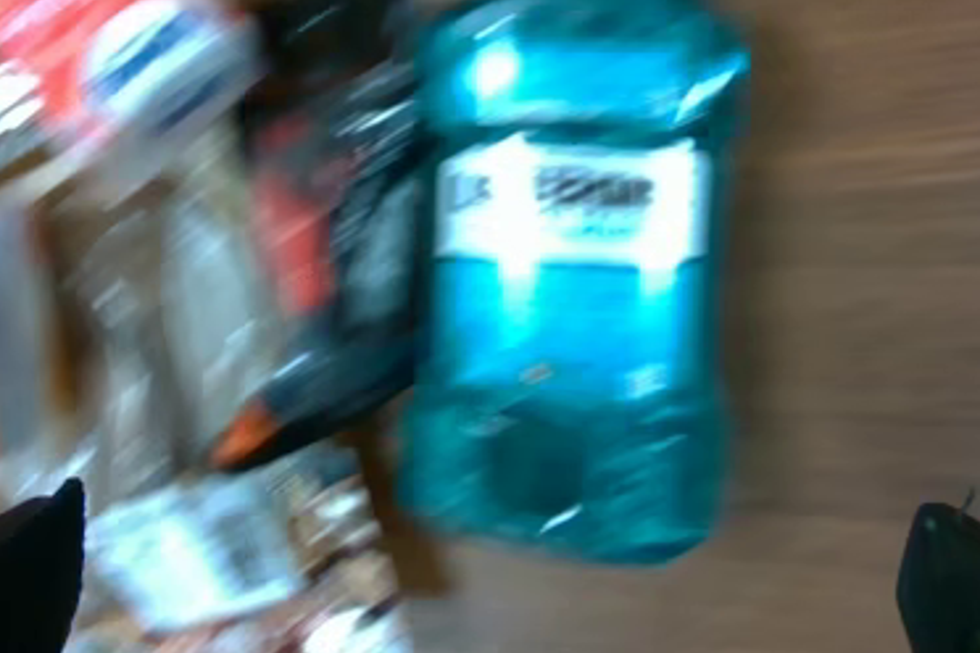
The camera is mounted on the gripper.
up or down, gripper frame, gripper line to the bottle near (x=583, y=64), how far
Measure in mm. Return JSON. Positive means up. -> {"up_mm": 25}
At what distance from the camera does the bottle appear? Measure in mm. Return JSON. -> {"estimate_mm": 192}
